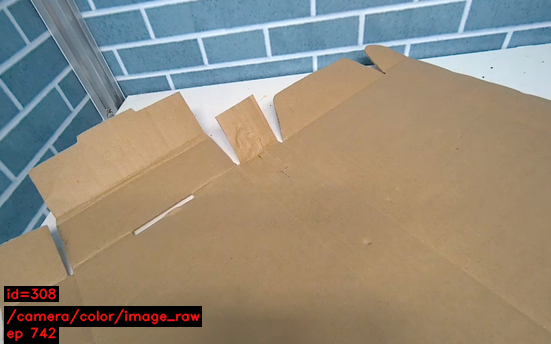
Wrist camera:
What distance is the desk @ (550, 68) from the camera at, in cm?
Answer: 33.2 cm, roughly.
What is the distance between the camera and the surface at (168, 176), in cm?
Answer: 29.5 cm, roughly.
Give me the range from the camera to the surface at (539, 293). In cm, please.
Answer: I'd say 16.9 cm.
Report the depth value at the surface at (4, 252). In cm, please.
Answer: Roughly 22.6 cm.
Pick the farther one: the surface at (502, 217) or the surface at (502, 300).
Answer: The surface at (502, 217) is farther.
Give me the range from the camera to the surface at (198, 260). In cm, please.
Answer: The surface at (198, 260) sits about 21.8 cm away.
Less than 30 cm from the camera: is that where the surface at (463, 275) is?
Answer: yes
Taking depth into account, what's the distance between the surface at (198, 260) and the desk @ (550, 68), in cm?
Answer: That's roughly 41.0 cm.
